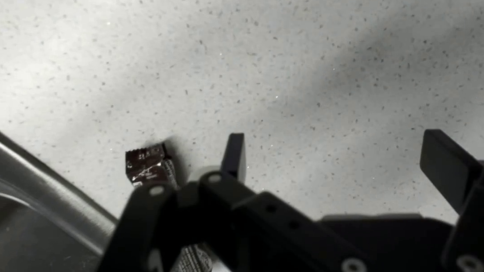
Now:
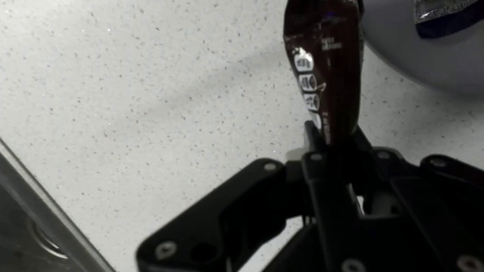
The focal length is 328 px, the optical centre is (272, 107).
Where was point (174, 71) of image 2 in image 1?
[298, 79]
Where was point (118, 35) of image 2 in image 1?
[232, 57]
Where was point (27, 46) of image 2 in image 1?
[130, 98]
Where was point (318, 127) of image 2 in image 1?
moved
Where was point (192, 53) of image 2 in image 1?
[316, 53]
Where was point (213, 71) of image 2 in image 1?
[341, 67]
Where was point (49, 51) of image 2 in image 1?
[156, 95]
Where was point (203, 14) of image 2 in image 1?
[325, 7]
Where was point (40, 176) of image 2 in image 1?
hidden
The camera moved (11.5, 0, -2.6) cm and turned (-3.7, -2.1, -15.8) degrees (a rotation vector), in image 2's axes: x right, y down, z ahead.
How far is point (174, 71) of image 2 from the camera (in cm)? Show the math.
In image 1: (298, 79)
Lens distortion: small
With the camera's turn undone = (298, 79) rotated by (3.7, 2.1, 15.8) degrees = (320, 68)
Parallax in x = 320 - 174 = 146 px
Pixels from centre = 320 - 272 = 48 px
Depth = (focal length × move right - pixels from centre × move ahead) / parallax = (328 × 11.5 - 48 × (-2.6)) / 146 = (3772 - (-124.8)) / 146 = 3896.8 / 146 = 26.7 cm
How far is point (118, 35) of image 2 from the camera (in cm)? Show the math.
In image 1: (232, 57)
Lens distortion: small
With the camera's turn undone = (232, 57) rotated by (3.7, 2.1, 15.8) degrees = (262, 28)
Parallax in x = 262 - 118 = 144 px
Pixels from centre = 262 - 272 = -10 px
Depth = (focal length × move right - pixels from centre × move ahead) / parallax = (328 × 11.5 - (-10) × (-2.6)) / 144 = (3772 - 26) / 144 = 3746 / 144 = 26.0 cm
